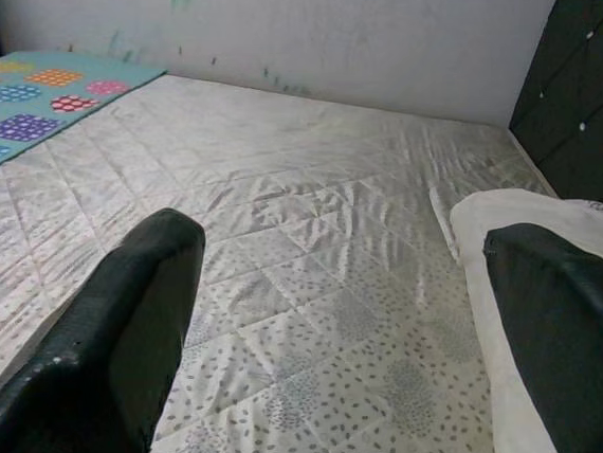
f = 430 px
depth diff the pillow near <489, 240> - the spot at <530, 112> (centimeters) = -114.4
